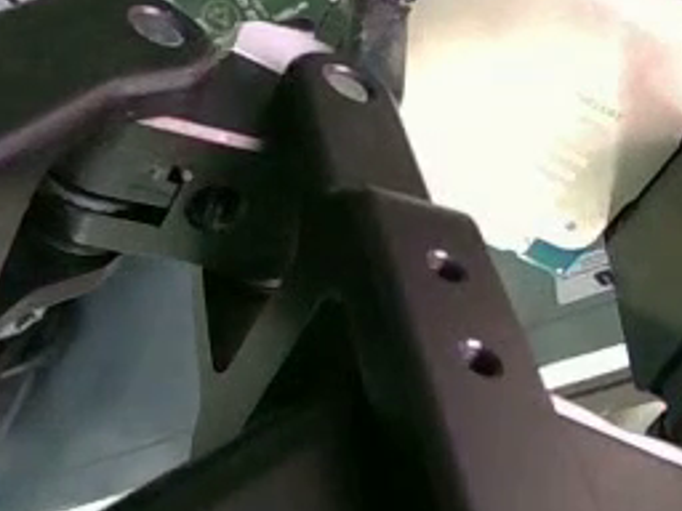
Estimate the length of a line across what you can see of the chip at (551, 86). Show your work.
Real span: about 4.2 cm
Endpoints: (410, 5), (666, 153)
Span in pixels = sqrt((666 - 410)^2 + (153 - 5)^2) = 296 px
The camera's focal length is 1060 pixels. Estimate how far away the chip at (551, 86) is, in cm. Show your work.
Distance from the camera = focal length * real span / span in pixels = 1060 * 4.2 / 296 = 15.0 cm
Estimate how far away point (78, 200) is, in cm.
10.3
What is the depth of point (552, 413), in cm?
7.9
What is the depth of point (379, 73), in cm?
12.6
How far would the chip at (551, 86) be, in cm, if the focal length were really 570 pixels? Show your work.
Distance from the camera = focal length * real span / span in pixels = 570 * 4.2 / 296 = 8.1 cm
